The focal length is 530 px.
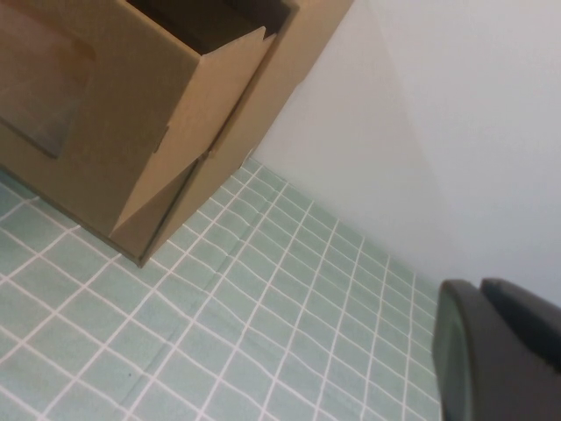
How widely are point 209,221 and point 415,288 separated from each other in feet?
1.14

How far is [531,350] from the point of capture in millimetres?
82

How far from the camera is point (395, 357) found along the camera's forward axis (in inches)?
25.25

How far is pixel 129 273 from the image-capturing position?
509mm

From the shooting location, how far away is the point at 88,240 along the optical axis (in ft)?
1.68

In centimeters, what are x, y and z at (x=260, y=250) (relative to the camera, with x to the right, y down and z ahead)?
(-1.6, 4.2, 65.5)

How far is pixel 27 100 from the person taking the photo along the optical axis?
30.6 cm

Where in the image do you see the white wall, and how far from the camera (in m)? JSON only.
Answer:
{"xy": [455, 132], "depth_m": 0.717}

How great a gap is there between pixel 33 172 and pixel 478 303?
0.28m

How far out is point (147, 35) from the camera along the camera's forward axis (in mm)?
250

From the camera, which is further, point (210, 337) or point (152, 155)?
point (210, 337)

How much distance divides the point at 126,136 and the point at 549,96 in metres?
0.57

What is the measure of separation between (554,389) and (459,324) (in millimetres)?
25

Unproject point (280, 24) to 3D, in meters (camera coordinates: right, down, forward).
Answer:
(0.005, -0.139, 0.388)

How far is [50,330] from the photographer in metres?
0.42

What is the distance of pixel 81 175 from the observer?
30.5 centimetres

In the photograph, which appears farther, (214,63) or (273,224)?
(273,224)

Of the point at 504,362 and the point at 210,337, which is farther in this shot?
the point at 210,337
